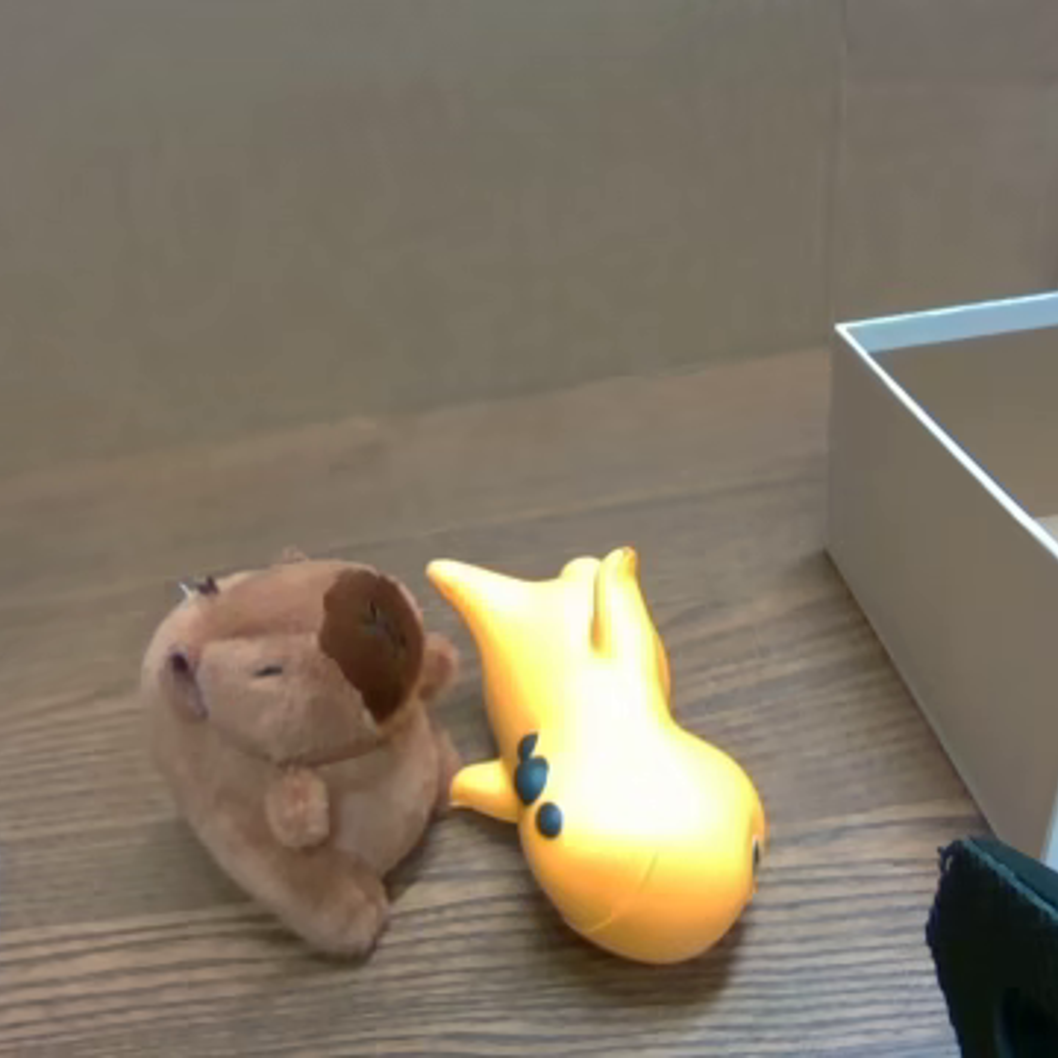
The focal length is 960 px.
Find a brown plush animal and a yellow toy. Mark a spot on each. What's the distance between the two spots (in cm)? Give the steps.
Brown plush animal: at (298, 671), depth: about 24.5 cm
Yellow toy: at (624, 794), depth: about 23.8 cm
Gap across the image: about 8.8 cm
Depth gap = 24.5 - 23.8 = 0.7 cm
Distance = sqrt(gap across the image^2 + depth gap^2) = sqrt(8.8^2 + 0.7^2) = 8.8 cm
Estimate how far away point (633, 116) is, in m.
0.528
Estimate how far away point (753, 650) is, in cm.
36.6
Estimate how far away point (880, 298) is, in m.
0.591
